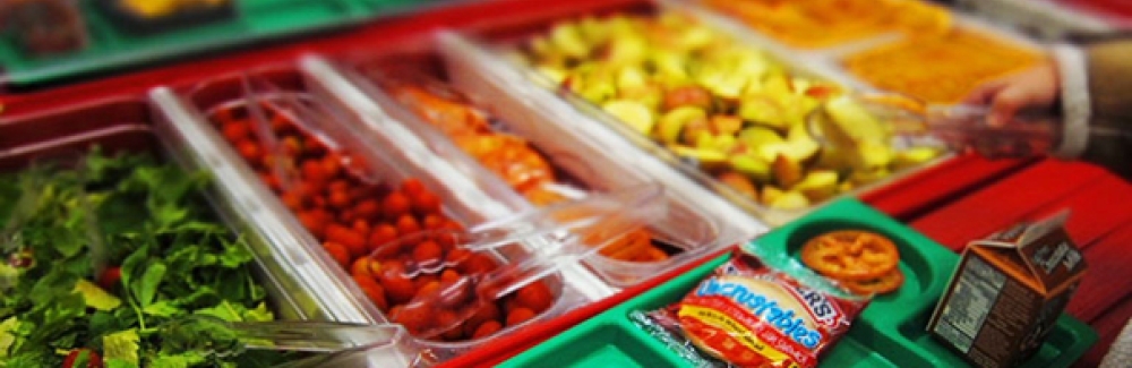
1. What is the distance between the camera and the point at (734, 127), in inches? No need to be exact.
55 inches.
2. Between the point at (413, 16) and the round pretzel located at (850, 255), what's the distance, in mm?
629 millimetres.
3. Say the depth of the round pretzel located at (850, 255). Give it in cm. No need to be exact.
114 centimetres.
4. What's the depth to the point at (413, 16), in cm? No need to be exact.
159 centimetres.
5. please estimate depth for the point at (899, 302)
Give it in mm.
1099 millimetres.
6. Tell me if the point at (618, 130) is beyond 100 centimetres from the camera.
Yes.
